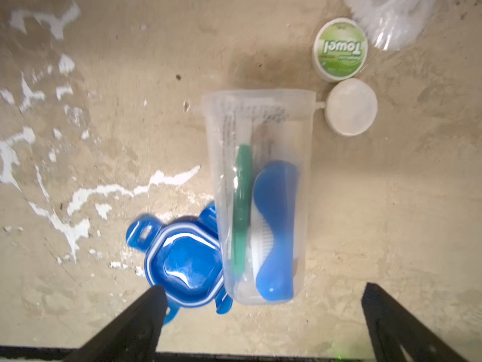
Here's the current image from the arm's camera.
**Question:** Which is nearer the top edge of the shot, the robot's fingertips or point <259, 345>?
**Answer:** The robot's fingertips

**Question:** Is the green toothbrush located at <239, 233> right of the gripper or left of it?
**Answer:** Left

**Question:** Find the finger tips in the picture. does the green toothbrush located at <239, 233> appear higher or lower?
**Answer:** Higher

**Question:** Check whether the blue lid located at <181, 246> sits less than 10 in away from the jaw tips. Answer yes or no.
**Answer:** Yes

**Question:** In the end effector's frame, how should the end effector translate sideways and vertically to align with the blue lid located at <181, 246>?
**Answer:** Left: 3.4 in, down: 2.4 in

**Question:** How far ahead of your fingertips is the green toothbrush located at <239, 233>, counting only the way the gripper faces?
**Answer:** 1.7 in

